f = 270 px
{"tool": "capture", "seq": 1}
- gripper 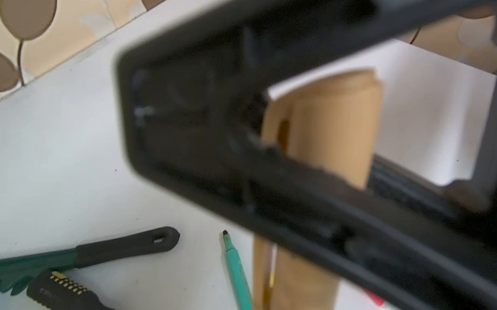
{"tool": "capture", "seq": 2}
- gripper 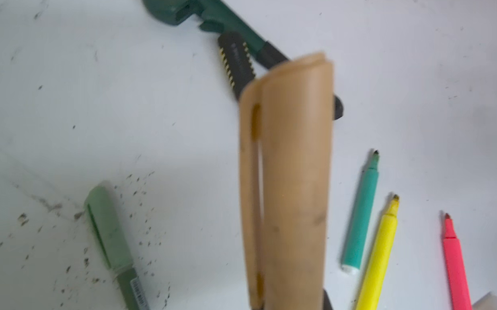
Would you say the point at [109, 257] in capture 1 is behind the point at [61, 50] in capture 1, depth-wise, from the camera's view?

Nope

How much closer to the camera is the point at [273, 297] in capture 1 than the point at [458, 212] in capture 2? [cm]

20.7cm

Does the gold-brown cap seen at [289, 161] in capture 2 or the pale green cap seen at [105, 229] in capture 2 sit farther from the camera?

The pale green cap

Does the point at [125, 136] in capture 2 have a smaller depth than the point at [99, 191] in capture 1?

Yep

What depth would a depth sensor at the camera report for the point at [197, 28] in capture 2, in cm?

28.5cm

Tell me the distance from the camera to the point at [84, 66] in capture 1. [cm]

53.4cm

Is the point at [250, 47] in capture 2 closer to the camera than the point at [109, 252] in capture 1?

Yep

